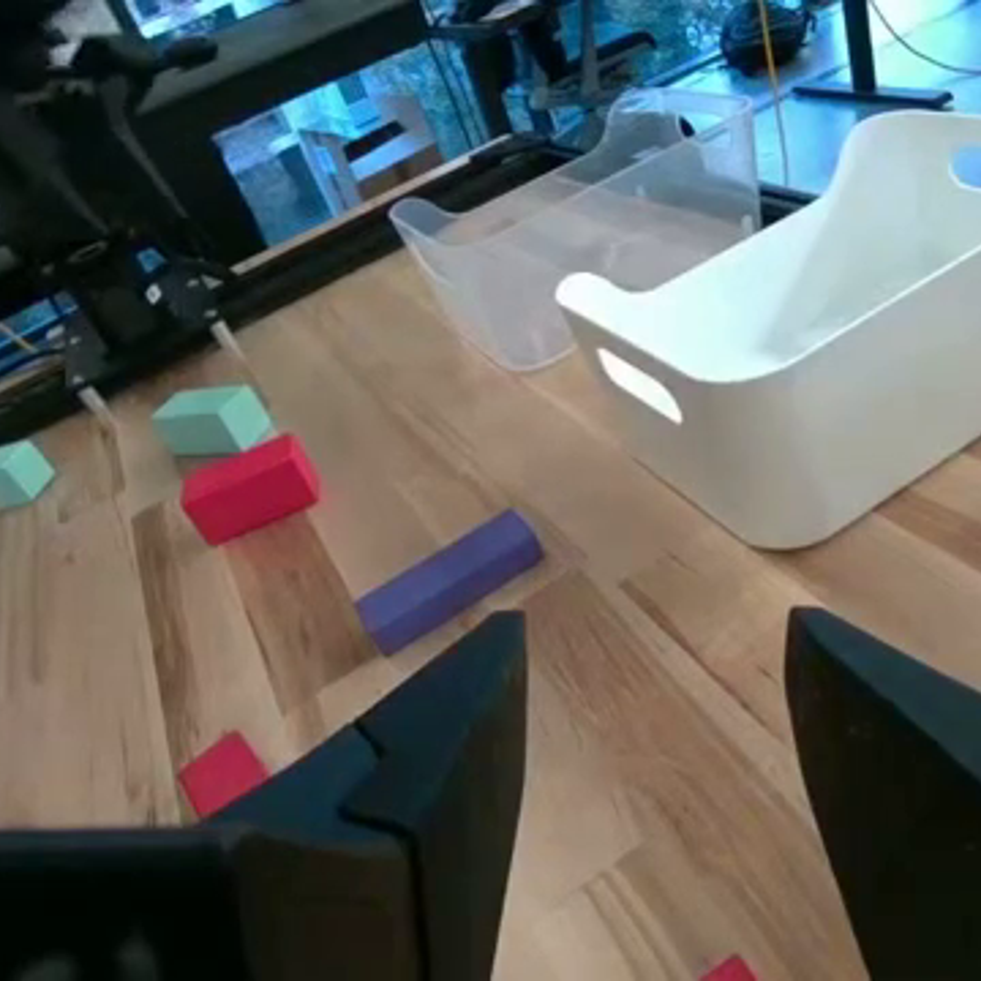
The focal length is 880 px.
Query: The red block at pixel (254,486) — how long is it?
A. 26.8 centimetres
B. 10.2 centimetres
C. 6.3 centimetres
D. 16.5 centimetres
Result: C.
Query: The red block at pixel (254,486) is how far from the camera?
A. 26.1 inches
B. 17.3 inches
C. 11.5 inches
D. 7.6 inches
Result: B.
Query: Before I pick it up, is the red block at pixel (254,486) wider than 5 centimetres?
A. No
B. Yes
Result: A.
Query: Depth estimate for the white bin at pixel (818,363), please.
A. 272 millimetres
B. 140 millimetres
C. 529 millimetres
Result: A.
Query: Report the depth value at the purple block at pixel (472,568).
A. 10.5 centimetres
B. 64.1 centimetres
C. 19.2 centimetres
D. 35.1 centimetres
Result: D.
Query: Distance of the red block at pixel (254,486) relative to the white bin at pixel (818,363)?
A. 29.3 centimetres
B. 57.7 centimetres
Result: A.
